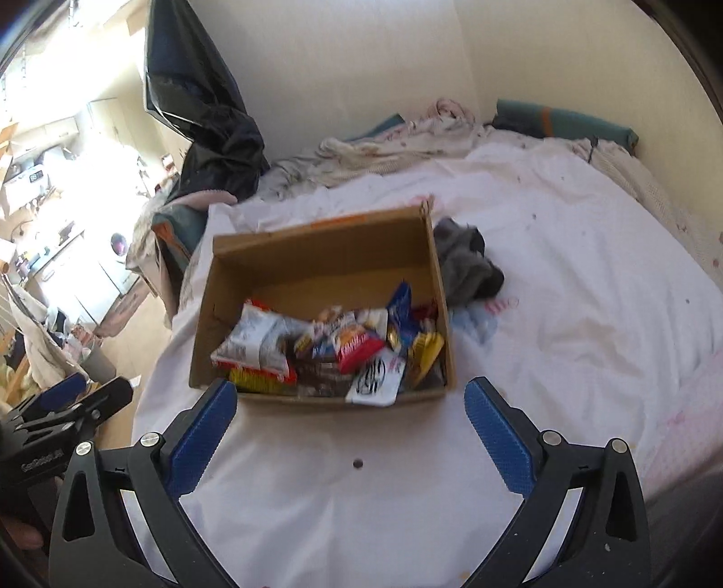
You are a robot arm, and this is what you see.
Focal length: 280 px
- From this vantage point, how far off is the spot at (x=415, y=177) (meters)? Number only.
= 0.776
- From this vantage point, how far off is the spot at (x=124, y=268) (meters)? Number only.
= 2.166
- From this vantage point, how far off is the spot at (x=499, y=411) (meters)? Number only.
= 0.080
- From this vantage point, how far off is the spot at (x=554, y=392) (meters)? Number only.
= 0.226
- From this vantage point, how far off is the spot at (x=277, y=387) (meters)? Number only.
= 0.302
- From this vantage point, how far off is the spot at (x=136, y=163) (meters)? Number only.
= 2.243
